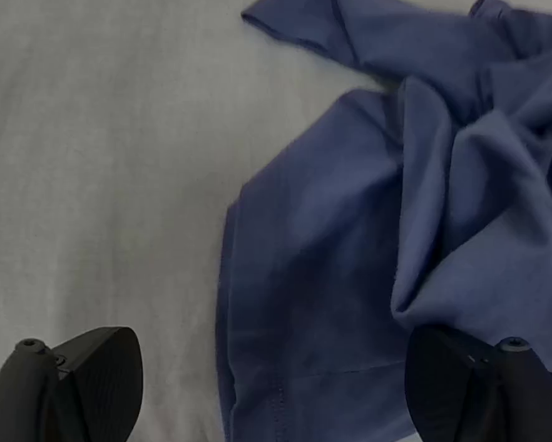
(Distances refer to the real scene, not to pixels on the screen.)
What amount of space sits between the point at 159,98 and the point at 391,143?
121 millimetres

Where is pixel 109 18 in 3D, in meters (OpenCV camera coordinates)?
(-0.105, -0.122, 0.179)

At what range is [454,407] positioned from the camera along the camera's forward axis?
76 mm

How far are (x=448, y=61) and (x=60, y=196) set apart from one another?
0.678ft

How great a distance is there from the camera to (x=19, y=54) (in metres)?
0.160

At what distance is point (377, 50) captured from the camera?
0.587 ft

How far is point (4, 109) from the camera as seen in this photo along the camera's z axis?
14.7cm

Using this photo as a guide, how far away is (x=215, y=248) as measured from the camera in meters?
0.144

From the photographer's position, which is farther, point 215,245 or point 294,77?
point 294,77

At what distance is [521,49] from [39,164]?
268mm

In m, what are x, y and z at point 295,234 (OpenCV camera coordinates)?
(0.008, 0.006, 0.151)

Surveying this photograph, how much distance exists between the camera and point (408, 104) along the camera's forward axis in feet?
0.510

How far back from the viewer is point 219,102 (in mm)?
170

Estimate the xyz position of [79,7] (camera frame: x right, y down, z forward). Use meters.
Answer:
(-0.131, -0.135, 0.180)

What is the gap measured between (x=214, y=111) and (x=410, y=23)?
125 mm

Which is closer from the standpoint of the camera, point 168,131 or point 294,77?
point 168,131

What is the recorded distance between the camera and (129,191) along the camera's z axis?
146mm

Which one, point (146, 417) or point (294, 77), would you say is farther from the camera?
point (294, 77)

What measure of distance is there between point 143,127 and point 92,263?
6.8 centimetres

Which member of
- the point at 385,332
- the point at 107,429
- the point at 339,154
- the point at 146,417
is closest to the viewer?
the point at 107,429

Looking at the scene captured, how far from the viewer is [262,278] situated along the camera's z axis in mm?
140

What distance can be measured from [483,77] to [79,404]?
0.213m

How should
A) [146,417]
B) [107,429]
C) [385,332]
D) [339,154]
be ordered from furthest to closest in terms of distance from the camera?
[339,154] > [385,332] > [146,417] > [107,429]
